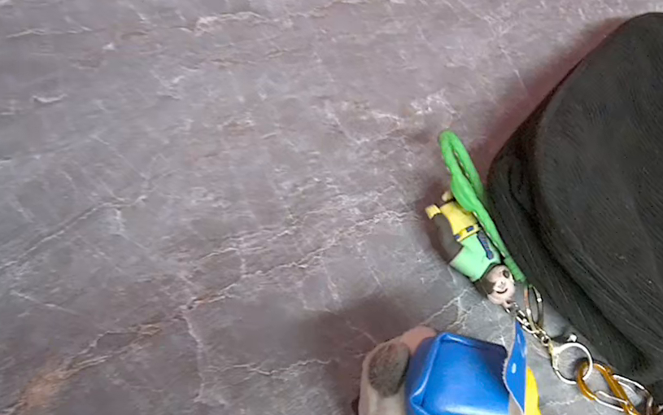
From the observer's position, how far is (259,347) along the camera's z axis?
10.85 inches

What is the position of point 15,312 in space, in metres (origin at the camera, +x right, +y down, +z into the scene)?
(-0.135, 0.046, 0.276)

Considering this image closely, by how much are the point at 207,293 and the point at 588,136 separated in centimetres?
22.6

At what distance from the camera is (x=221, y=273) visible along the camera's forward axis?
292 millimetres

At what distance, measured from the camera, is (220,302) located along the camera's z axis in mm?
285

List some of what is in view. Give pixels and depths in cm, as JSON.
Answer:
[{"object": "decoration", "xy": [456, 398], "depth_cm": 20.7}]

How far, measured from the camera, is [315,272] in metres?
0.297

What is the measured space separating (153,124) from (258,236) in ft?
0.263

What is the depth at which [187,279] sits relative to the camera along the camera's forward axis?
0.289 meters

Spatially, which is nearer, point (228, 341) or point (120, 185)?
point (228, 341)

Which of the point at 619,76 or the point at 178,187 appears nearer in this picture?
the point at 178,187

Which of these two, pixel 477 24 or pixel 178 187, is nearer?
pixel 178 187

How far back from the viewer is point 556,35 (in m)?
0.406

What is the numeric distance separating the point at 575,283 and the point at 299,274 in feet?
0.476

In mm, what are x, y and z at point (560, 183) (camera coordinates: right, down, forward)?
(122, -13, 280)

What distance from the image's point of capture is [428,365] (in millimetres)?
214

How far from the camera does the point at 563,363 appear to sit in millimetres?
285

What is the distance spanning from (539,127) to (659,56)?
14.2 centimetres
